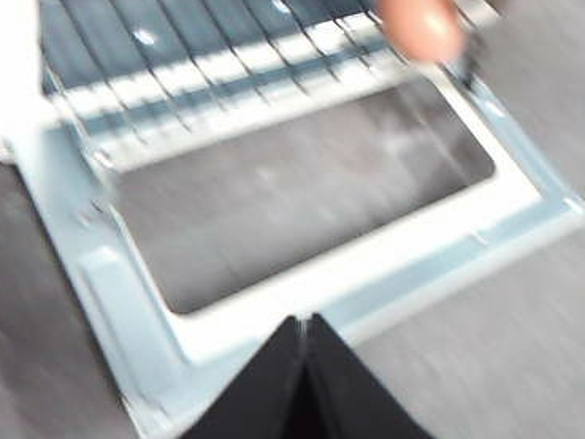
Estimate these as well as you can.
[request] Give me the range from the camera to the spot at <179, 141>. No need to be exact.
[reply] 17 in
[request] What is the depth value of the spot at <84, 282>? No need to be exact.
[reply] 14 in
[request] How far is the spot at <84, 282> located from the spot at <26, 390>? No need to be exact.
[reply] 2 in
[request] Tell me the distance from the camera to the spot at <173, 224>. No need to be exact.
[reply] 16 in
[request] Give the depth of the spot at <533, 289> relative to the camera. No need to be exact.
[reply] 18 in
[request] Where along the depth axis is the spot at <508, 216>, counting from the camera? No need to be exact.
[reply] 19 in
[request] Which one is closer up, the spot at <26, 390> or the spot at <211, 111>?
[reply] the spot at <26, 390>
